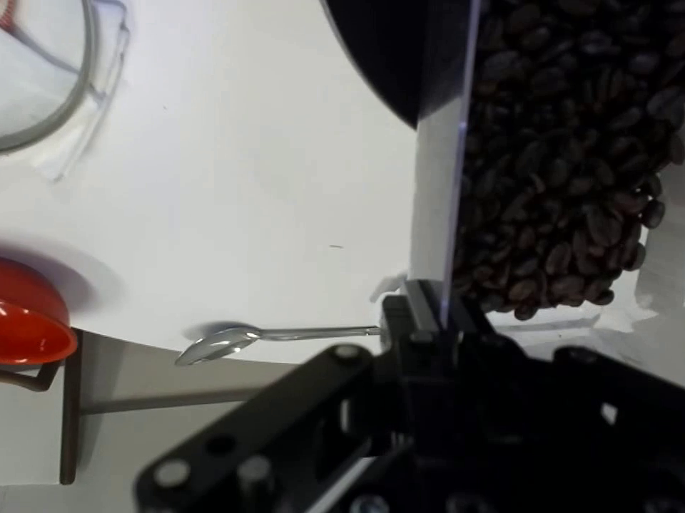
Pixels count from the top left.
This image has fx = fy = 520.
Pixel (370, 156) and pixel (118, 478): which of them is farther from the lens?
=> Pixel (118, 478).
Could you estimate how far pixel (68, 246) is from the camera?
=> 458 millimetres.
Could you check which is nearer to the camera, pixel (417, 308) or pixel (125, 287)?
=> Pixel (417, 308).
Which one is closer up, pixel (287, 233) or pixel (163, 90)?
=> Pixel (163, 90).
Pixel (68, 246) from pixel (370, 156), distance?
=> 284 millimetres.
